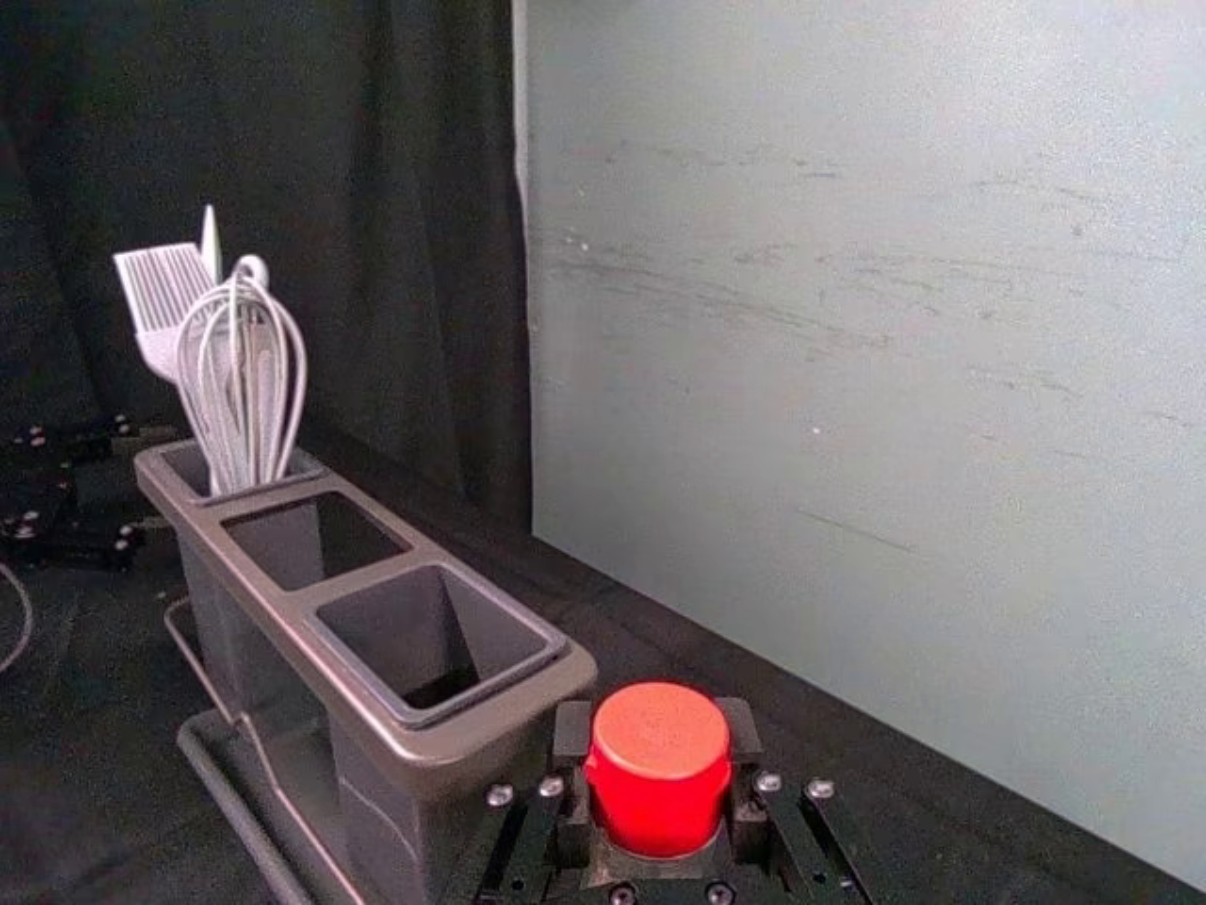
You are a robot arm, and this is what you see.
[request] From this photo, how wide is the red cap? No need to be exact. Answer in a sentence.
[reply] To grasp the red cap, the gripper must open about 27 millimeters.
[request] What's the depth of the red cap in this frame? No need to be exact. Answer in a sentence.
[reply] The range from the camera to the red cap is 134 millimeters.
